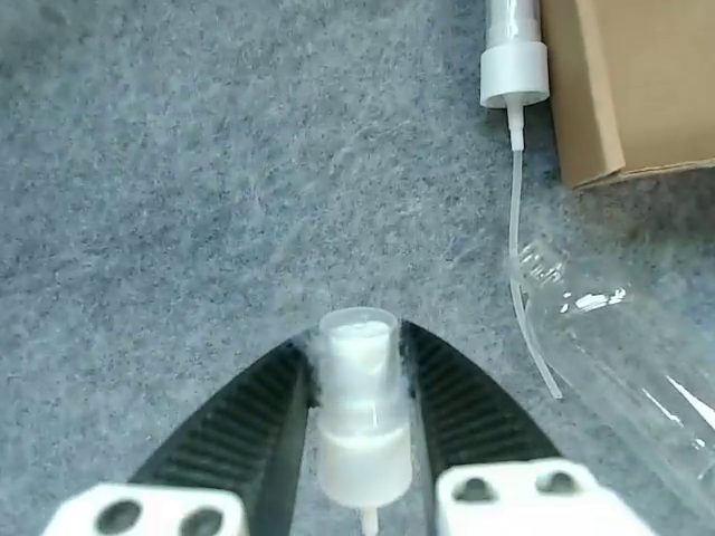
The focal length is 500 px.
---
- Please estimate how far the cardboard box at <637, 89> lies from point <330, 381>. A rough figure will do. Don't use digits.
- One hundred fifty-one millimetres.
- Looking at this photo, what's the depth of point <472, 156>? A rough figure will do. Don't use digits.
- One hundred eighty-seven millimetres.
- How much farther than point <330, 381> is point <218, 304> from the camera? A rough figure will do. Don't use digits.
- Eighty-three millimetres.
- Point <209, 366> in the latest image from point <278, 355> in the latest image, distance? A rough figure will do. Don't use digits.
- Ninety-three millimetres.
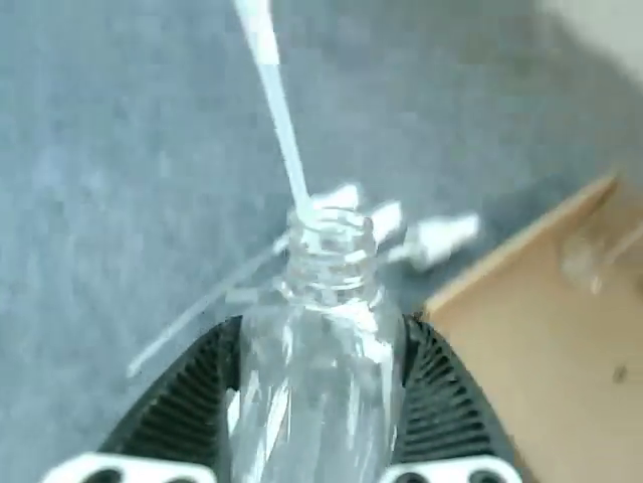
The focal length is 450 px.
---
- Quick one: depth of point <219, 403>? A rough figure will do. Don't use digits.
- Ninety-five millimetres.
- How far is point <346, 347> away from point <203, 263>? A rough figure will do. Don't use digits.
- One hundred fifty-eight millimetres.
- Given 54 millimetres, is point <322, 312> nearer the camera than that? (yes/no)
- No.
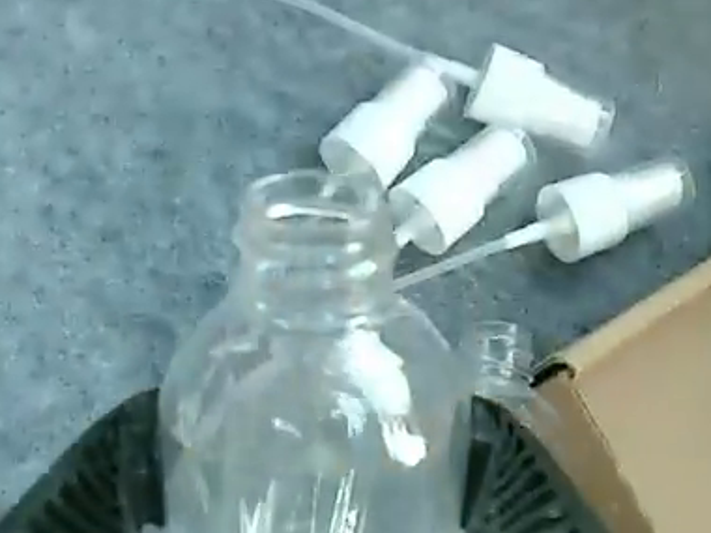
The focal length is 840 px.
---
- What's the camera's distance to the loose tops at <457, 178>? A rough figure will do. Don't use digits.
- Two hundred thirty-seven millimetres.
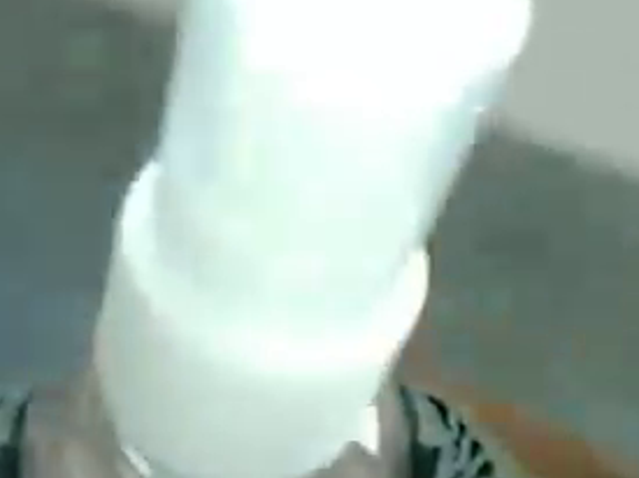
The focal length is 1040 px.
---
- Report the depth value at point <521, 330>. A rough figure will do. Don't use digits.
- Four hundred four millimetres.
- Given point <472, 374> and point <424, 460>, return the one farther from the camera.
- Point <472, 374>.
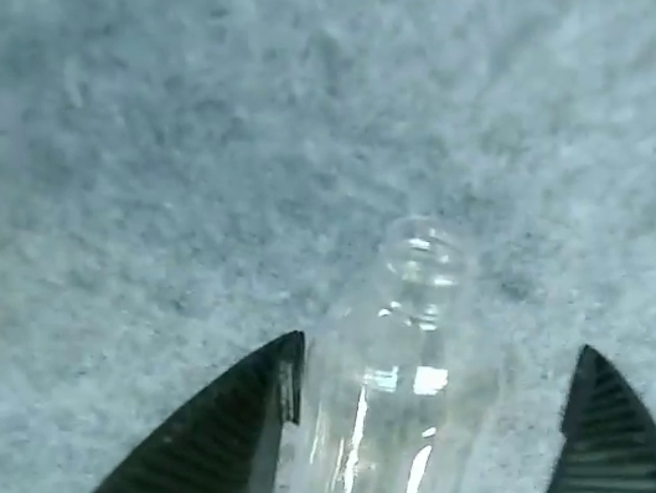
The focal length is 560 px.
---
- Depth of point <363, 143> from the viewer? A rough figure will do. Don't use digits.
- One hundred sixteen millimetres.
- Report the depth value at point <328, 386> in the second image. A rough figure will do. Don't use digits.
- One hundred one millimetres.
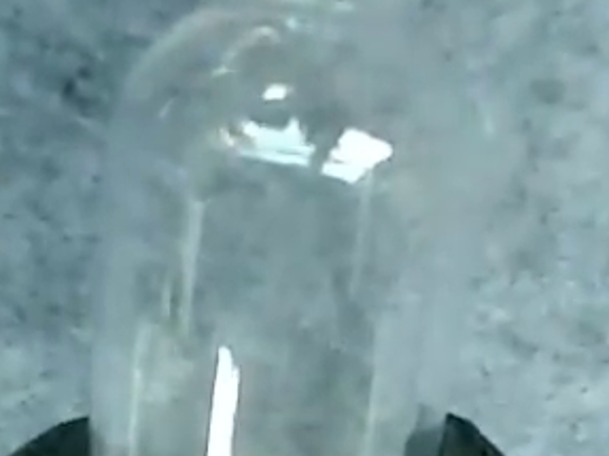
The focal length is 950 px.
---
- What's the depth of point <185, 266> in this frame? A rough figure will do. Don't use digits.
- One hundred twenty-one millimetres.
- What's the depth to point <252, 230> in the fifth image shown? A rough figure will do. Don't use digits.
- One hundred twenty-nine millimetres.
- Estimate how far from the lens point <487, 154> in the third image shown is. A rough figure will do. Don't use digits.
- Two hundred forty-five millimetres.
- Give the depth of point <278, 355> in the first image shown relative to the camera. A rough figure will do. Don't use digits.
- One hundred twenty-one millimetres.
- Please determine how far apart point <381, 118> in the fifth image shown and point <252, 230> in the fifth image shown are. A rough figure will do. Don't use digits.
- Thirty-nine millimetres.
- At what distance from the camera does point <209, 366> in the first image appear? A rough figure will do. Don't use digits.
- Two hundred three millimetres.
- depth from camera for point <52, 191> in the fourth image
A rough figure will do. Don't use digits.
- Four hundred eighteen millimetres.
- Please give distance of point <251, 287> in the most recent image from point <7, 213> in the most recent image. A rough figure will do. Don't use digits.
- Thirty-four millimetres.
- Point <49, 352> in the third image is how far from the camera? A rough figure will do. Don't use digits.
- Two hundred twenty millimetres.
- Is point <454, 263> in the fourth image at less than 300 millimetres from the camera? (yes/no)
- No.
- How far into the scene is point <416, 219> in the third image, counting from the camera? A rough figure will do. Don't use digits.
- Two hundred thirty-four millimetres.
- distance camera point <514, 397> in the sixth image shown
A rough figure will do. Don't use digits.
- One hundred thirty-five millimetres.
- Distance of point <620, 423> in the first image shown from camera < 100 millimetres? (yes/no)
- No.
